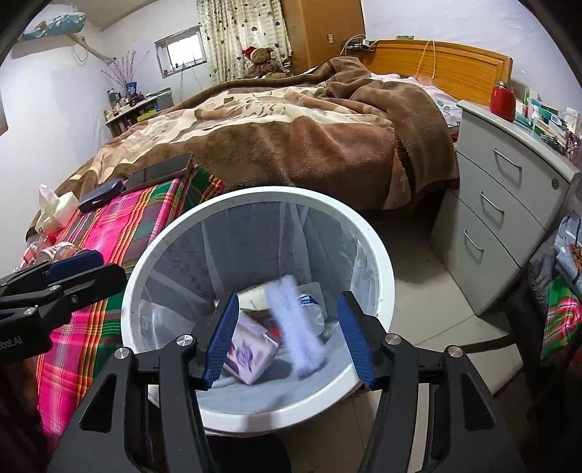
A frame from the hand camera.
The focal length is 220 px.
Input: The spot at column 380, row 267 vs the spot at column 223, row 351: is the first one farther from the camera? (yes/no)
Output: yes
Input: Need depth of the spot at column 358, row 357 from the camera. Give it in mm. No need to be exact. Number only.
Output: 78
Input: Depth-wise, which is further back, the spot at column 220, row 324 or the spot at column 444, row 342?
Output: spot at column 444, row 342
